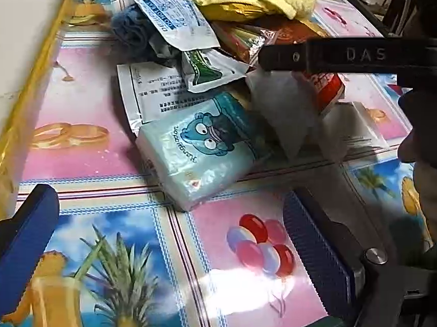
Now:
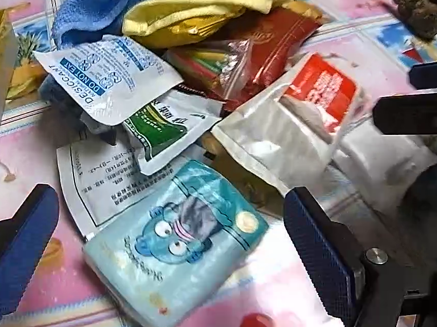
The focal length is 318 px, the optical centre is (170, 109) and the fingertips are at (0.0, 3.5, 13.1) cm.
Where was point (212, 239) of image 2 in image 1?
[234, 144]
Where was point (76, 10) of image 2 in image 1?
out of view
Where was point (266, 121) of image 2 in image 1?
[278, 85]
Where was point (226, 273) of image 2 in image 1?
[240, 173]
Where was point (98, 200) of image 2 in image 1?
[149, 105]
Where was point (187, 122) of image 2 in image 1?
[222, 71]
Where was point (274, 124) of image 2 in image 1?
[283, 89]
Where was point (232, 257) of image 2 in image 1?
[245, 162]
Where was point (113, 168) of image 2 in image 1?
[166, 84]
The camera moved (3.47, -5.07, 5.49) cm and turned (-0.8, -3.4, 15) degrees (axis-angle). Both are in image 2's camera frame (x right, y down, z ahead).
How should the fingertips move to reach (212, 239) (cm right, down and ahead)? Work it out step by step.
Match in image 1: (234, 144)
Lens distortion: large, but it has little effect on this depth
With the camera's turn undone = (234, 144) rotated by (0.8, 3.4, -15) degrees = (260, 120)
Shift in y = 120 − 239 = -119 px
Pixels from centre = 120 − 109 = 11 px
Depth = (focal length × move down − pixels from centre × move ahead) ÷ shift = (318 × (-5.07) − 11 × 5.49) ÷ (-119) = (-1612.26 − 60.39) ÷ (-119) = -1672.65 ÷ (-119) = 14.1 cm
Right of the camera ≈ 2.0 cm
Down from the camera ≈ 6.1 cm
From the fingertips = (right, down, depth) − fingertips = (2.0, 6.1, 14.1) − (0.0, 3.5, 13.1) = (2.0, 2.6, 1.0) cm
Would closing now pinch that exact spot? no
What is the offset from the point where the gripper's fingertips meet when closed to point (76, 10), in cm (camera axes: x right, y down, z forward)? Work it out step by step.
Match in image 1: out of view, so can't triangulate
Estimated depth ≈ 20.7 cm
Right of the camera ≈ -6.6 cm
Down from the camera ≈ -6.9 cm
From the fingertips = (right, down, depth) − fingertips = (-6.6, -6.9, 20.7) − (0.0, 3.5, 13.1) = (-6.6, -10.4, 7.6) cm
Would closing now pinch that exact spot? no
